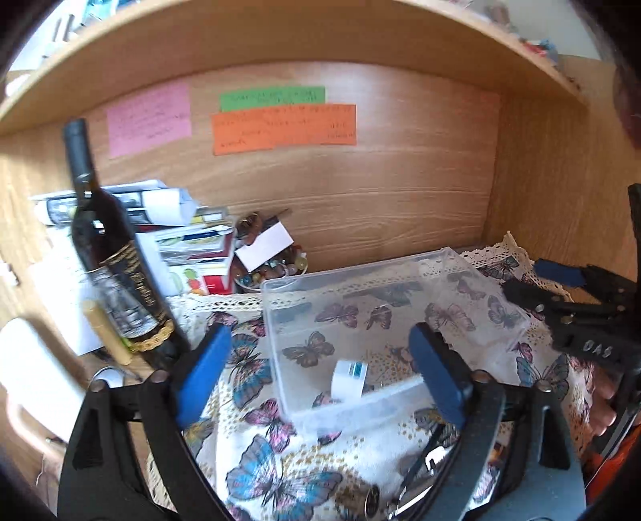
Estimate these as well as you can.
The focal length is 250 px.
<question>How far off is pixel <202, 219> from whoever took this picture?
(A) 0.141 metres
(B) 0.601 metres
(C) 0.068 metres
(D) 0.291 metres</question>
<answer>D</answer>
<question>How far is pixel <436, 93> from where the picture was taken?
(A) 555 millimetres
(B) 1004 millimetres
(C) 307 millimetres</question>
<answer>C</answer>
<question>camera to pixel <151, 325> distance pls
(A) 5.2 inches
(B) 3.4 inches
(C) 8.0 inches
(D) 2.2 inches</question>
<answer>C</answer>
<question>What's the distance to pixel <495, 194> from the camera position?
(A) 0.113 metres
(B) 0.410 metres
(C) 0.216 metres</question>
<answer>B</answer>
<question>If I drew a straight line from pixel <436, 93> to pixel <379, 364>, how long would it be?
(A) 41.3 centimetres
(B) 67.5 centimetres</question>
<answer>A</answer>
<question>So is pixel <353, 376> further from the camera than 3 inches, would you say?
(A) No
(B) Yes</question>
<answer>B</answer>
